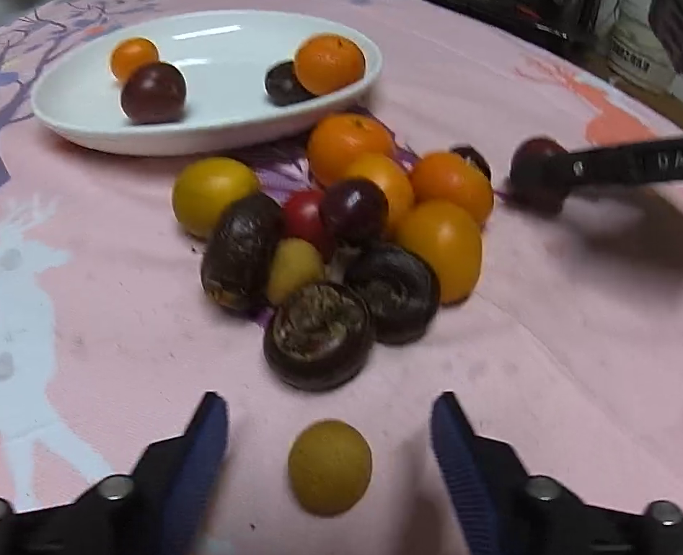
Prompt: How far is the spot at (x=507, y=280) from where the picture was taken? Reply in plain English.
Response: Depth: 7.8 in.

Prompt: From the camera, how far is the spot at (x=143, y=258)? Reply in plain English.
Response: I'd say 7.5 in.

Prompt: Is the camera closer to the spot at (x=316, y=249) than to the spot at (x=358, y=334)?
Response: no

